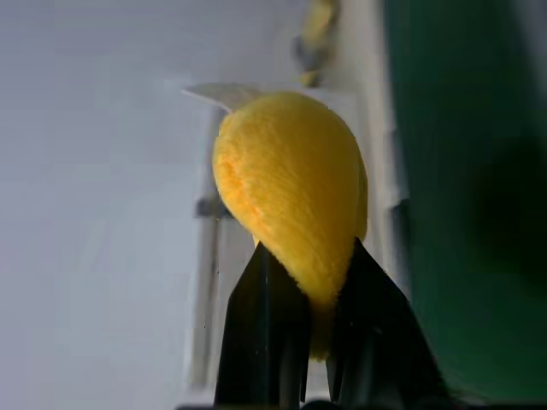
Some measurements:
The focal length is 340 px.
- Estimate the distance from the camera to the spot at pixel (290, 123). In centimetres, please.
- 6.8 centimeters
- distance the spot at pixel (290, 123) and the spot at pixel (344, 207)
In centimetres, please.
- 2.0 centimeters
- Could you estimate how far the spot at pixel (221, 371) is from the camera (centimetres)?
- 5.8 centimeters
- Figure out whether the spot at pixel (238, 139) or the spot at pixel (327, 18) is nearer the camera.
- The spot at pixel (238, 139)
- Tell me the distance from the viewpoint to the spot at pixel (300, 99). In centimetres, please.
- 7.5 centimeters
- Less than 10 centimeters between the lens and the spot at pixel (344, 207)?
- Yes
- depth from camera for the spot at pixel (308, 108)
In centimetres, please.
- 7.3 centimeters
